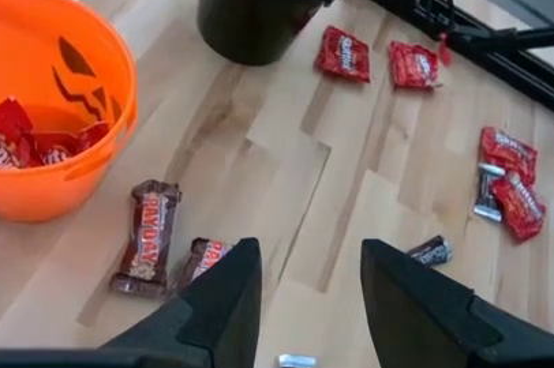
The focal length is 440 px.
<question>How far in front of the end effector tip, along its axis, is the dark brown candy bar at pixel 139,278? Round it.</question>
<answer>19 cm</answer>
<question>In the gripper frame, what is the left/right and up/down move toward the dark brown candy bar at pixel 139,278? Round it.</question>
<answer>left by 11 cm; down by 13 cm</answer>
